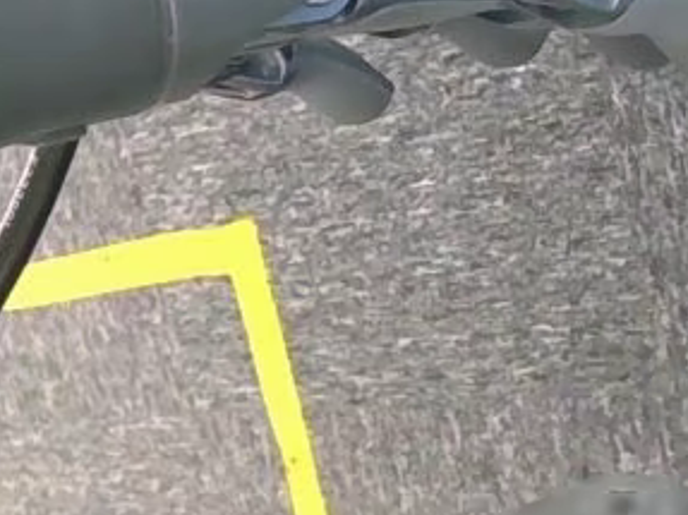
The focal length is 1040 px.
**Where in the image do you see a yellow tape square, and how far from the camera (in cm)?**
(113, 372), 107.4 centimetres

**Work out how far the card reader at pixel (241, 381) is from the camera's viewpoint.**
I can't tell, because I don't see any card reader.

